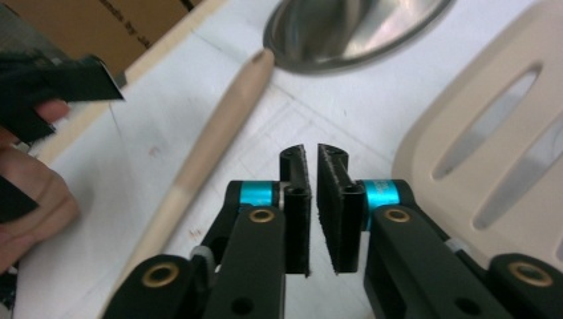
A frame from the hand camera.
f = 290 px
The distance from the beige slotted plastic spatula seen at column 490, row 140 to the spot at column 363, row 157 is 2 in.
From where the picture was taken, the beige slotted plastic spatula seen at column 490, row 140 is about 4 in away.
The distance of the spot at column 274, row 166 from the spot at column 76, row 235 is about 7 in.
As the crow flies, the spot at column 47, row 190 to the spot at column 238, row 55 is 7 in.
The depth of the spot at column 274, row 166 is 7 in.
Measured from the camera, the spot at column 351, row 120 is 6 in away.
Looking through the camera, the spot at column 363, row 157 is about 6 in away.
